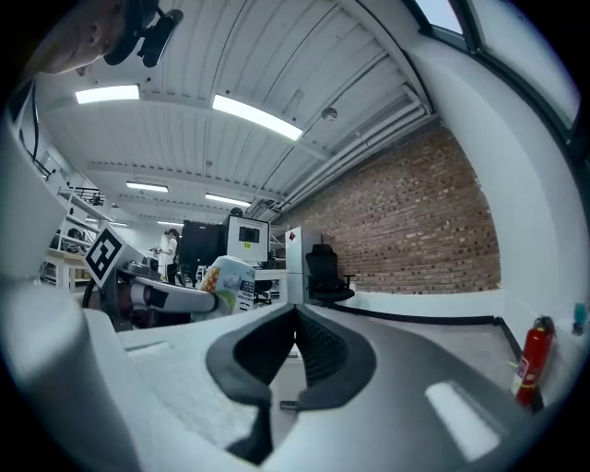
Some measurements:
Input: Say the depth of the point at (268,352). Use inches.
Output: 2.9
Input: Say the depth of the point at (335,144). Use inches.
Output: 87.9
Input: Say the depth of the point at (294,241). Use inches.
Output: 101.9
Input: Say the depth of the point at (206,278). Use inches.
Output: 6.2
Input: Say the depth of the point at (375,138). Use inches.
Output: 64.1
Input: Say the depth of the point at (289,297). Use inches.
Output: 100.4
